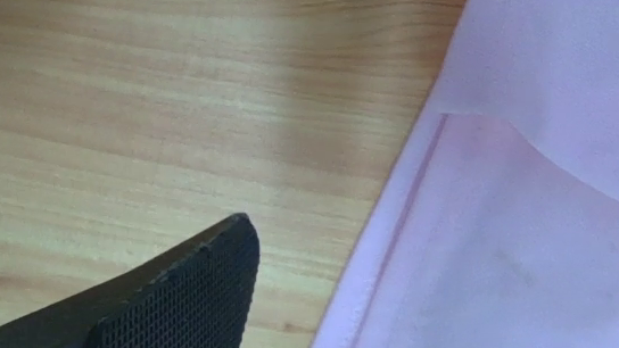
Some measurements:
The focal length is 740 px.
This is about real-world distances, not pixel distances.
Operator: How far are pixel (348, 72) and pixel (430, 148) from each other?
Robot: The straight-line distance between pixel (348, 72) and pixel (430, 148) is 1.4 inches.
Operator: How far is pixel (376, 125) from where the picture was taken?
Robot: Measured from the camera, pixel (376, 125) is 9.0 inches away.
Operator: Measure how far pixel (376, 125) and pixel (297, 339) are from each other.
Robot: The real-world distance between pixel (376, 125) and pixel (297, 339) is approximately 3.1 inches.
